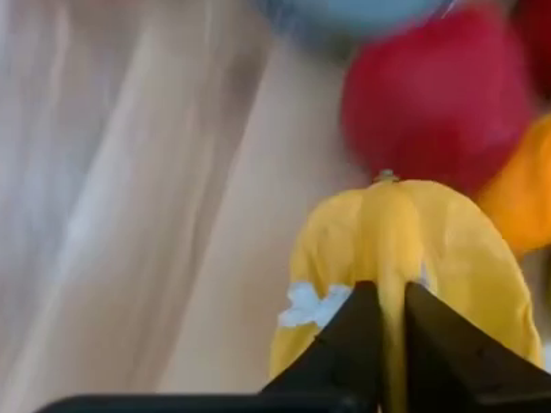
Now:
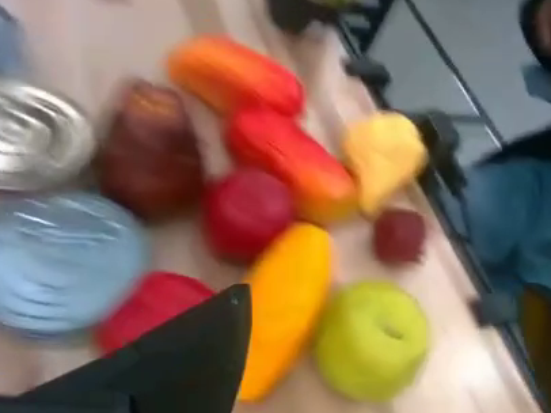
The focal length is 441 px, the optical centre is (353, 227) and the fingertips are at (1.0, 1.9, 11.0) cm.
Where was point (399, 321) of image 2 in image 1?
out of view
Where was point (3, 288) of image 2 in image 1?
out of view
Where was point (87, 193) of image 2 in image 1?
out of view
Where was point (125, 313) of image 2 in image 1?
[403, 41]
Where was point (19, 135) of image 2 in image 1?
out of view
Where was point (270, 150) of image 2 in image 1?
out of view
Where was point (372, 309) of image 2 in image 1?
out of view
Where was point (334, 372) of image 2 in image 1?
out of view
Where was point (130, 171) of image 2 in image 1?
out of view
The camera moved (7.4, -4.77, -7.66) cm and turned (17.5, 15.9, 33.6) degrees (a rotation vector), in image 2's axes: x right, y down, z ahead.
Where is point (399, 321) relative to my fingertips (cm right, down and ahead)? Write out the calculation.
Match in image 1: out of view, so can't triangulate
Estimated depth ≈ 26.7 cm
Right of the camera = (x − centre x) × depth ÷ focal length = (399 − 353) × 26.7 ÷ 441 = 2.8 cm
Down from the camera = (y − centre y) × depth ÷ focal length = (321 − 227) × 26.7 ÷ 441 = 5.7 cm
From the fingertips = (right, down, depth) − fingertips = (2.8, 5.7, 26.7) − (1.0, 1.9, 11.0) = (1.8, 3.8, 15.7) cm
Between the fingers? no
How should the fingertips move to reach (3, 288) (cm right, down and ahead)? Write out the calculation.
Match in image 1: out of view, so can't triangulate
Estimated depth ≈ 22.2 cm
Right of the camera ≈ -17.9 cm
Down from the camera ≈ 3.1 cm
From the fingertips = (right, down, depth) − fingertips = (-17.9, 3.1, 22.2) − (1.0, 1.9, 11.0) = (-18.9, 1.2, 11.2) cm
Between the fingers? no
